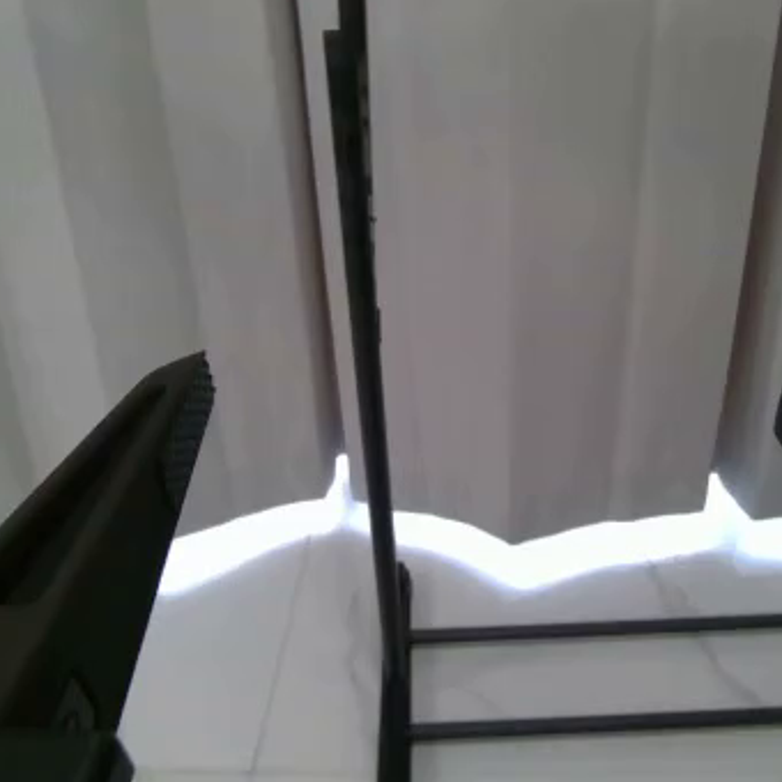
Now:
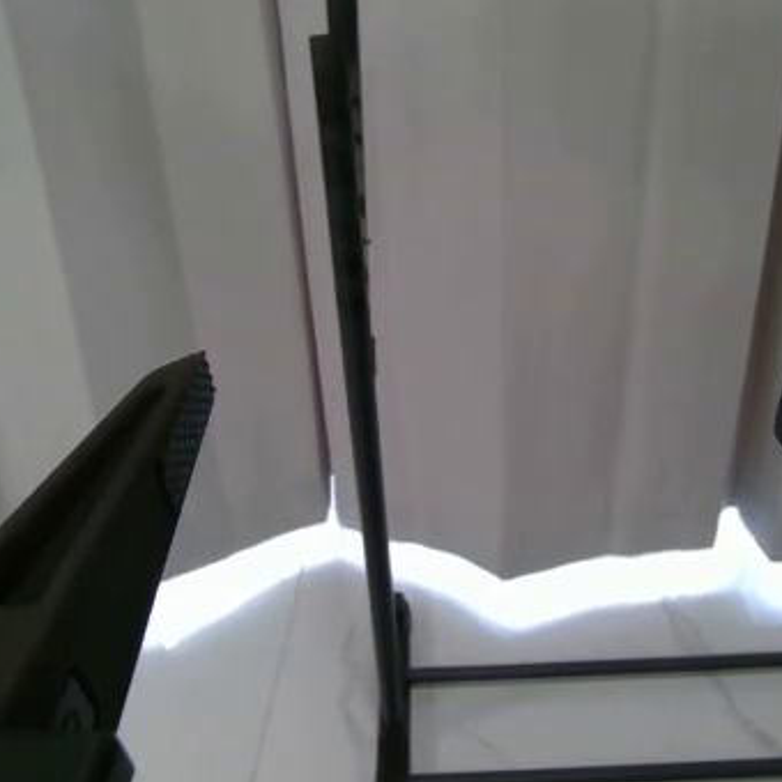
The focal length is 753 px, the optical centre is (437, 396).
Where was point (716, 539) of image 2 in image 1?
[706, 503]
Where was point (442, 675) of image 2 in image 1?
[444, 636]
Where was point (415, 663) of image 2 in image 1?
[418, 625]
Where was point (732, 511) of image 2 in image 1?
[719, 478]
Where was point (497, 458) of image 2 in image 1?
[497, 432]
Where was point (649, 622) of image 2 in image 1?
[640, 587]
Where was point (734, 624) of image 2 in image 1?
[720, 590]
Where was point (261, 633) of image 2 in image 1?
[273, 594]
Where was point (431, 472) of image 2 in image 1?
[435, 446]
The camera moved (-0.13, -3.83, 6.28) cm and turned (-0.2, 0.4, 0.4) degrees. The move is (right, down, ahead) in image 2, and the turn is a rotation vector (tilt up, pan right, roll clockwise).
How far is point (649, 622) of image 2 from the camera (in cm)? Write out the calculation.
Same point in image 1: (640, 587)
Lens distortion: small
With the camera's turn undone = (640, 587) rotated by (0.2, -0.4, -0.4) degrees = (636, 582)
Disparity in y = 582 - 622 = -40 px
Pixels from centre = 582 - 396 = 186 px
Depth = (focal length × move down - pixels from centre × move ahead) / disparity = (753 × (-3.83) - 186 × 6.28) / (-40) = (-2883.99 - 1168.08) / (-40) = -4052.07 / (-40) = 101.3 cm
